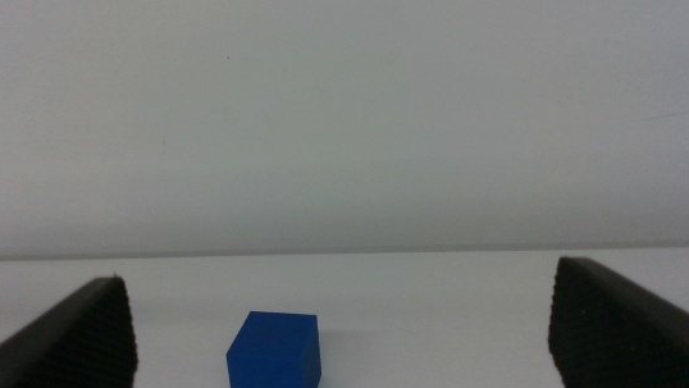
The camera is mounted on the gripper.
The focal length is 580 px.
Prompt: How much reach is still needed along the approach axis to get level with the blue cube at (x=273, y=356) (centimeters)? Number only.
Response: 20.8

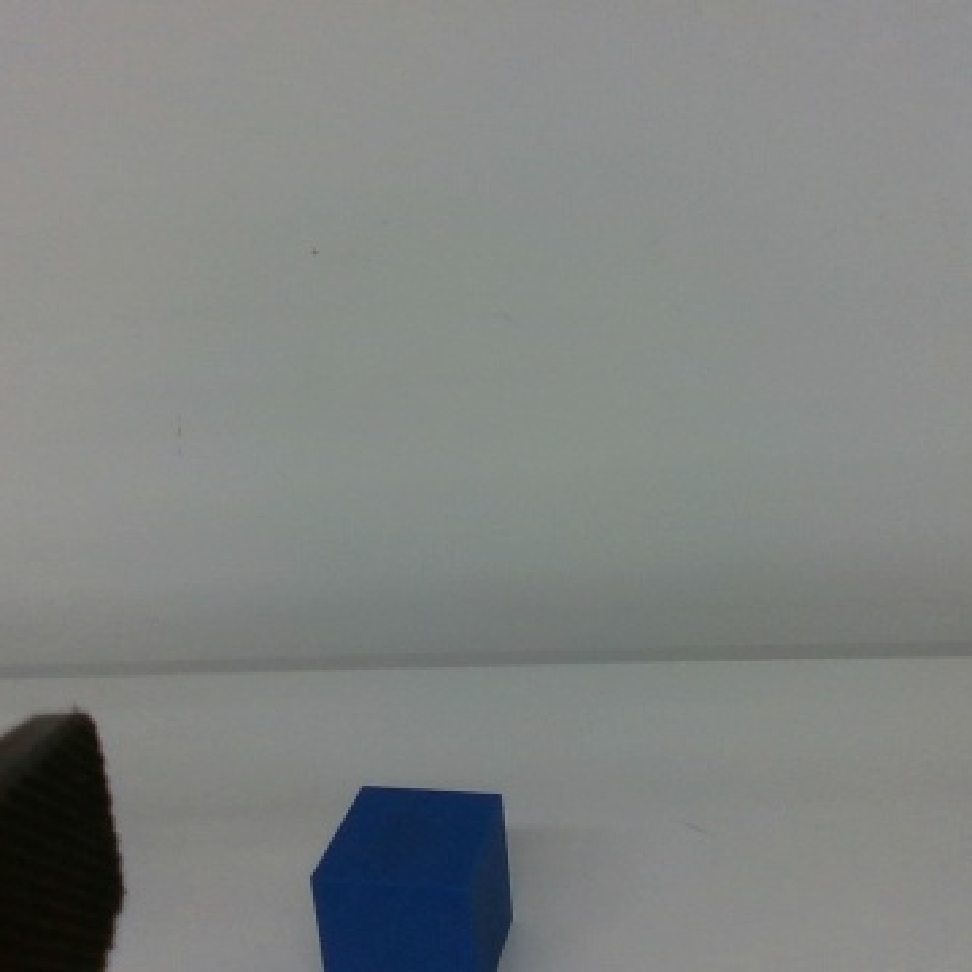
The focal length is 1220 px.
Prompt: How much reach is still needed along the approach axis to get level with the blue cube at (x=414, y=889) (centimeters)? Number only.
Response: 20.8

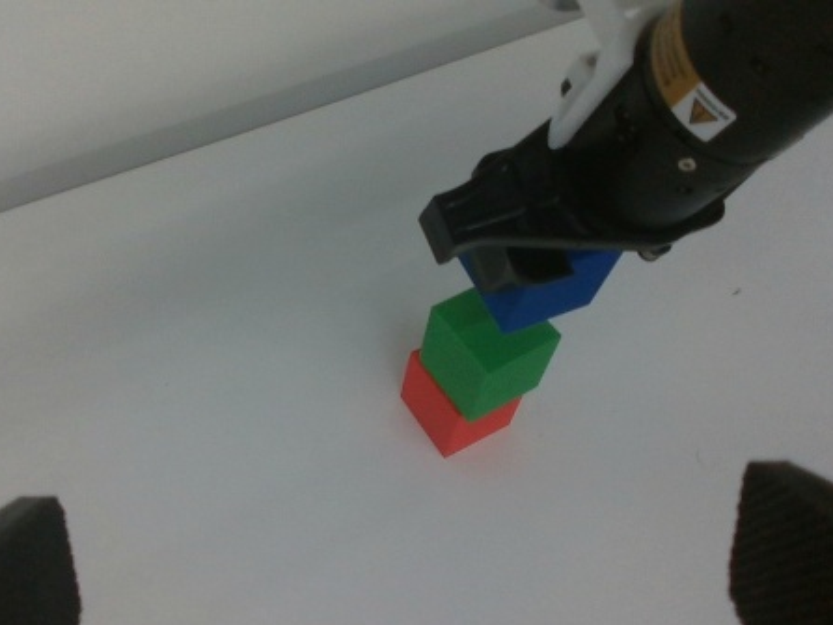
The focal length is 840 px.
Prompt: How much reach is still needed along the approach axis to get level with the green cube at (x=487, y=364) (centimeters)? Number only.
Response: 28.6

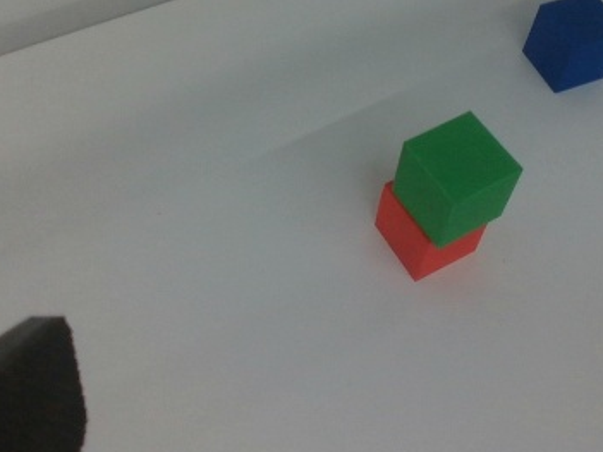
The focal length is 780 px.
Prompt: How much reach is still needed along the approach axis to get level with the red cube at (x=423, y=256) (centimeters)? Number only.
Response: 31.9

